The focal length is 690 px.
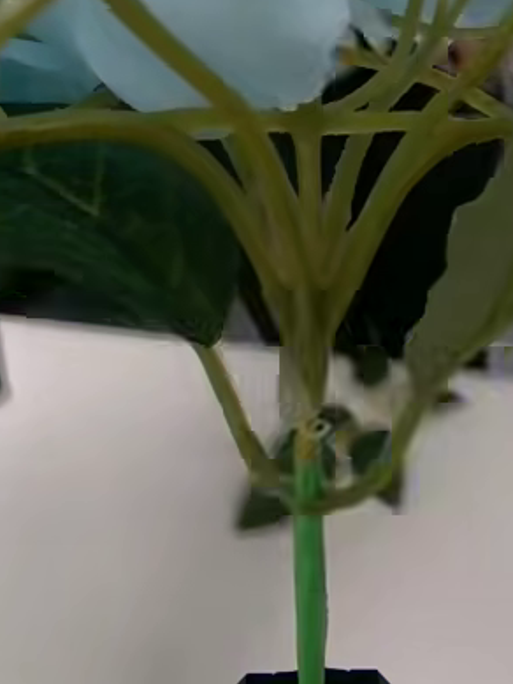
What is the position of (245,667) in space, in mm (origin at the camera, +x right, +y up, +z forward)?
(-6, -168, 354)

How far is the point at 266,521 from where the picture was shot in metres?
0.409

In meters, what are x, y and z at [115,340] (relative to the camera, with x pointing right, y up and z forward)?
(-0.113, 0.001, 0.564)

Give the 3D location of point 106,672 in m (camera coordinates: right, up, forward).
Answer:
(-0.080, -0.177, 0.371)

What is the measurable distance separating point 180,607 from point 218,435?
119mm

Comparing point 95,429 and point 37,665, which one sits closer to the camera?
point 37,665

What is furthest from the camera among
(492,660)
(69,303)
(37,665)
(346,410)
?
(69,303)

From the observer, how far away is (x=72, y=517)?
0.448 meters

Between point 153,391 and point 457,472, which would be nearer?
point 457,472

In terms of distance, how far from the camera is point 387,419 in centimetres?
43.5

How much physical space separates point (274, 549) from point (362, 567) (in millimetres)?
53

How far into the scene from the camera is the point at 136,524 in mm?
433

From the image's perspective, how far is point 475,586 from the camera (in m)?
0.352

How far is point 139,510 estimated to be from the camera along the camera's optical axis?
44.0 centimetres

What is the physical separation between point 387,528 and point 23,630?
8.51 inches

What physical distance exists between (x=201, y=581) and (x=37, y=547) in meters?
0.116

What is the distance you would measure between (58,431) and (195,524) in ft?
0.471

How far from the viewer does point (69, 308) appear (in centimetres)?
183.4

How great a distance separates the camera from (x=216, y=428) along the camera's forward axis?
1.549 ft

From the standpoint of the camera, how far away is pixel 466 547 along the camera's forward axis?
0.367m

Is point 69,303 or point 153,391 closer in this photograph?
point 153,391

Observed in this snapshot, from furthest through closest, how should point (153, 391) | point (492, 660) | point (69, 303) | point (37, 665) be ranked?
1. point (69, 303)
2. point (153, 391)
3. point (37, 665)
4. point (492, 660)

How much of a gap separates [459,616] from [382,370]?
0.566ft
